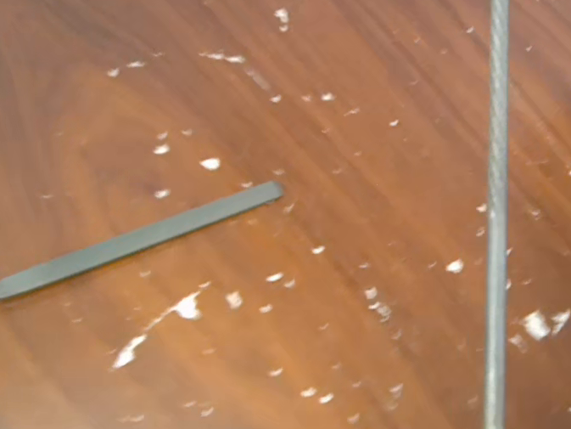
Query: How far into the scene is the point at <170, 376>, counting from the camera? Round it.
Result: It's about 9 inches away.
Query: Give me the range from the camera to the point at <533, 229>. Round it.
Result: The camera is 9 inches from the point at <533, 229>.
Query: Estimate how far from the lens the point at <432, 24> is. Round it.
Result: 11 inches.
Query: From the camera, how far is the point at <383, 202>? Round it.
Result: Approximately 10 inches.
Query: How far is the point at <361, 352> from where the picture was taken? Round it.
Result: Around 9 inches.
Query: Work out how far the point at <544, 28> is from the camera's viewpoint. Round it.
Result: About 11 inches from the camera.
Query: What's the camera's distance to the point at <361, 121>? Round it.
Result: Somewhere near 10 inches.
